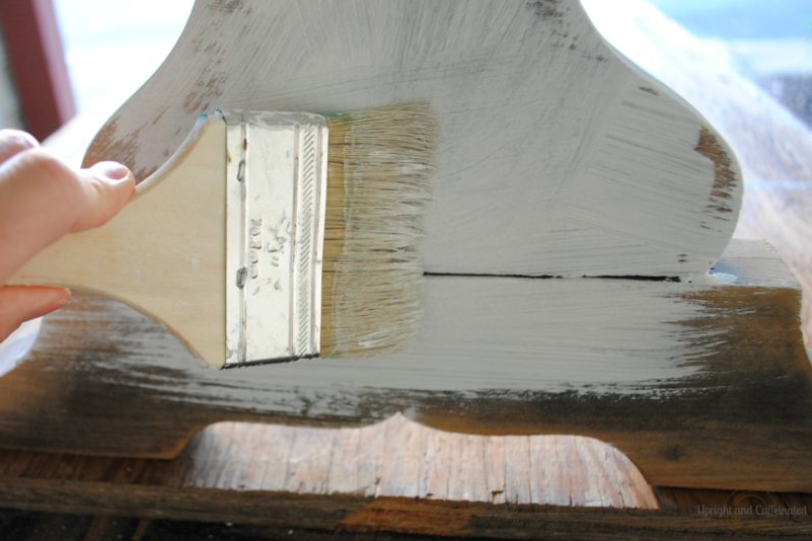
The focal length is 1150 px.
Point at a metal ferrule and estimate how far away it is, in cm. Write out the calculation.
Pixel: (274, 235)
Endpoints: (272, 360), (278, 112)
Span in the image = sqrt((278 - 272)^2 + (360 - 112)^2) = 248 px
Physical span: about 7.4 cm
Distance from the camera = focal length * physical span / span in the image = 1150 * 7.4 / 248 = 34.3 cm
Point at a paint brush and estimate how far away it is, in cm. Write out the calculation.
Pixel: (269, 235)
Endpoints: (10, 282), (428, 201)
Span in the image = sqrt((428 - 10)^2 + (282 - 201)^2) = 426 px
Physical span: about 12.9 cm
Distance from the camera = focal length * physical span / span in the image = 1150 * 12.9 / 426 = 34.8 cm
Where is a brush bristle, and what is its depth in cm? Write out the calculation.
Pixel: (375, 229)
Endpoints: (363, 353), (387, 108)
Span in the image = sqrt((387 - 363)^2 + (353 - 108)^2) = 246 px
Physical span: about 7.7 cm
Distance from the camera = focal length * physical span / span in the image = 1150 * 7.7 / 246 = 36.0 cm
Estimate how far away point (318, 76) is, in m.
0.351
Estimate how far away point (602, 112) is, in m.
0.345
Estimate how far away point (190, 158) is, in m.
0.337
